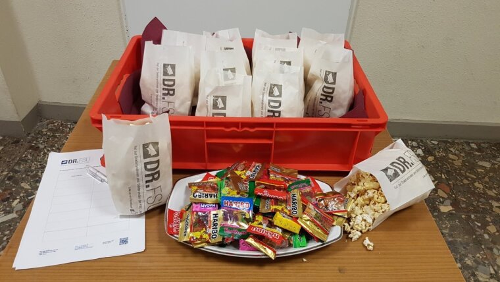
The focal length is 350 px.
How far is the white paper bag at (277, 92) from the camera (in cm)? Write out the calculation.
Edges: (276, 62), (276, 117)
True span ≈ 10.8 cm
Apparent span = 117 - 62 = 55 px
Depth = focal length × true span / apparent span = 350 × 10.8 / 55 = 68.7 cm
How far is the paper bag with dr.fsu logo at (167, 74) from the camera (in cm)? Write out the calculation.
Edges: (168, 44), (168, 113)
True span ≈ 14.0 cm
Apparent span = 113 - 44 = 69 px
Depth = focal length × true span / apparent span = 350 × 14.0 / 69 = 71.0 cm
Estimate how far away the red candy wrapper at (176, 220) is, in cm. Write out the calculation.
Edges: (176, 210), (169, 235)
True span ≈ 4.1 cm
Apparent span = √((176 - 169)² + (235 - 210)²) = 26 px
Depth = focal length × true span / apparent span = 350 × 4.1 / 26 = 55.2 cm
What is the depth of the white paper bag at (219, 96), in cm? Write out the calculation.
Edges: (198, 99), (251, 98)
True span ≈ 10.2 cm
Apparent span = √((251 - 198)² + (99 - 98)²) = 53 px
Depth = focal length × true span / apparent span = 350 × 10.2 / 53 = 67.4 cm
